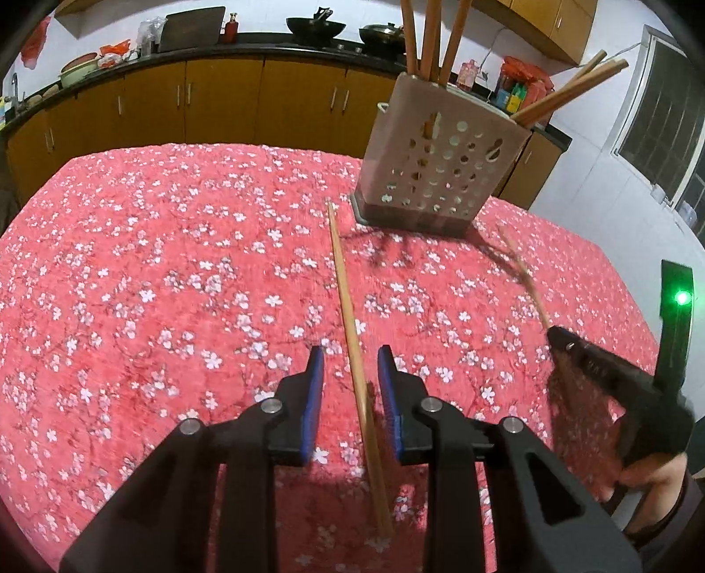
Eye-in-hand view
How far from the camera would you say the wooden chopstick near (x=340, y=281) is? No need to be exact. 19 cm.
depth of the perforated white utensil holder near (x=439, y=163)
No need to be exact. 21 cm.
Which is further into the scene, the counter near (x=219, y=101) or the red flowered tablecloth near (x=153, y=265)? The counter.
